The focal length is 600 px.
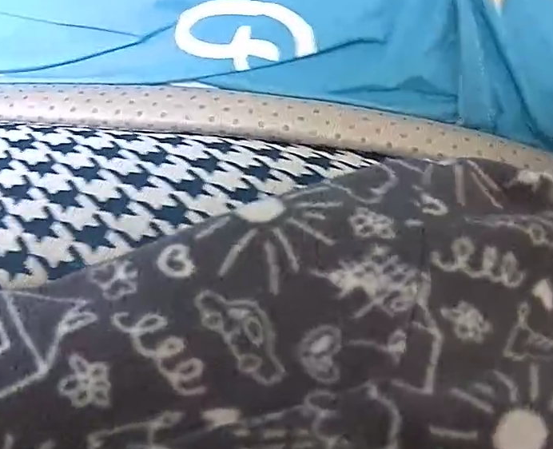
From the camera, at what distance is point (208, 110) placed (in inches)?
12.35

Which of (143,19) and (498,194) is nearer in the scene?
(498,194)

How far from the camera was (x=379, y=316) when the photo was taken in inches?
7.05

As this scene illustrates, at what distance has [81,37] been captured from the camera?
33.5 centimetres

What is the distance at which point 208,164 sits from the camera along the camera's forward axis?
28.1cm

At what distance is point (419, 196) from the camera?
0.724ft

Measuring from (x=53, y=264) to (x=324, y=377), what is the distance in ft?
0.387

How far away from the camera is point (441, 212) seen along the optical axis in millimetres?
217

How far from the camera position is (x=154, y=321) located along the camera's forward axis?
18.3 centimetres

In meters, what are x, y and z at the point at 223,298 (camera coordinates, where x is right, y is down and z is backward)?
(-0.017, 0.024, -0.192)

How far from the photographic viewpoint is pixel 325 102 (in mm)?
316

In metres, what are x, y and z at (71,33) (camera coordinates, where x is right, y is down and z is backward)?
(-0.121, -0.120, -0.335)

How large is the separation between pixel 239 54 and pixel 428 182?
0.148 meters

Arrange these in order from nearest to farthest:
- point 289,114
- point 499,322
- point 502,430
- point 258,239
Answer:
1. point 502,430
2. point 499,322
3. point 258,239
4. point 289,114

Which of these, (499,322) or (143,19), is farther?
(143,19)

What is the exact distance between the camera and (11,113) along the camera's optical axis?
316 mm

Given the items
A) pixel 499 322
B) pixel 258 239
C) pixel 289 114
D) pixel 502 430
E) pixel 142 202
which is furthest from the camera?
pixel 289 114

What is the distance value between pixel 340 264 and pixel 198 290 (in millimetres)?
48

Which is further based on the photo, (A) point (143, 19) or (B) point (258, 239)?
(A) point (143, 19)

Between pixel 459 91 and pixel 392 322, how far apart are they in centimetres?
18.1

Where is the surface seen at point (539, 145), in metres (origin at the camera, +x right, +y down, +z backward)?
(0.148, -0.049, -0.312)

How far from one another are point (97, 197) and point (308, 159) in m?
0.104

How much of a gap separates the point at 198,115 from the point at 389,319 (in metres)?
0.177
